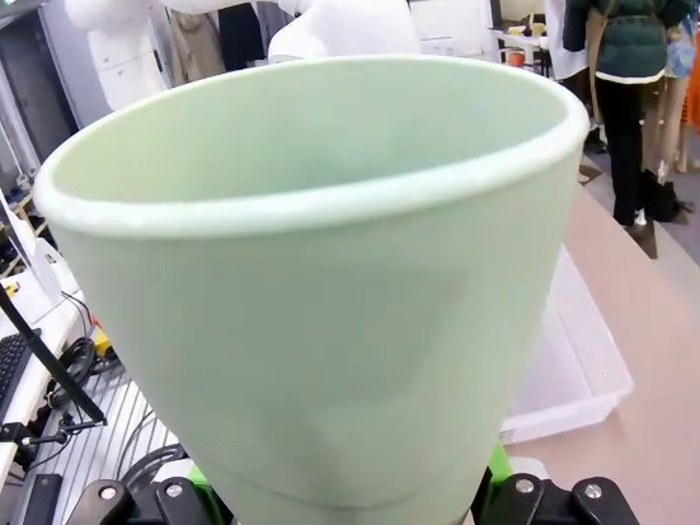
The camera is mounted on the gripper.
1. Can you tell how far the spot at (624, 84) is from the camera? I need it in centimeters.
150.3 centimeters
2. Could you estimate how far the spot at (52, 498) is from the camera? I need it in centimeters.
59.1 centimeters
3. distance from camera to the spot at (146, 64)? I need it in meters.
0.676 meters
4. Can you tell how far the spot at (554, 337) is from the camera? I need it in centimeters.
52.5 centimeters
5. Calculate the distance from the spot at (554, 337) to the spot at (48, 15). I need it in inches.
170.6 inches
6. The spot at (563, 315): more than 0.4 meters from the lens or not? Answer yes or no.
yes
